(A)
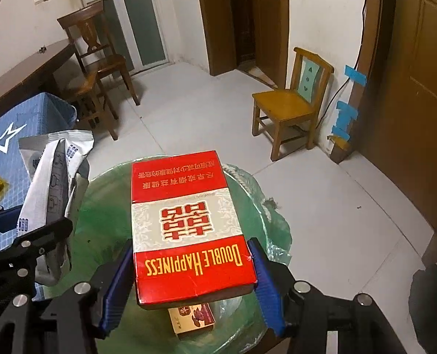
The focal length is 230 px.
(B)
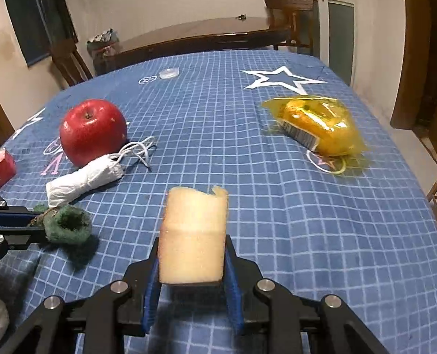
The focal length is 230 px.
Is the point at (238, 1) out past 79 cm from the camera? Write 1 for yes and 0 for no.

1

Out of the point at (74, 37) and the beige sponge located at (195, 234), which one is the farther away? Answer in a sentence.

My answer is the point at (74, 37).

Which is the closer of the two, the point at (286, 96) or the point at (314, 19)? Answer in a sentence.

It looks like the point at (286, 96) is nearer.

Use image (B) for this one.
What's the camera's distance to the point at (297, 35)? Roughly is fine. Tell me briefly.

Close to 151 cm.

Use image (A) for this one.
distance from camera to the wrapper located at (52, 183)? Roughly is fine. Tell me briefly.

14 cm or so.

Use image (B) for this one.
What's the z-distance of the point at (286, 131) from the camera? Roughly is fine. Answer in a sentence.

I'd estimate 23 cm.

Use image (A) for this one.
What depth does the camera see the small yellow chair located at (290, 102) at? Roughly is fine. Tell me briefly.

108 cm or so.

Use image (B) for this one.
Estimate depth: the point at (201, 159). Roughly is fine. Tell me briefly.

Somewhere near 22 cm.

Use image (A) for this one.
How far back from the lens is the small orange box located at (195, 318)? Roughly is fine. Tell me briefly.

22 cm.

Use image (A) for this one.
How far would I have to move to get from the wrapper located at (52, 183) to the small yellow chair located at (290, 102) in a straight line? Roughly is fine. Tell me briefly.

Around 113 cm.

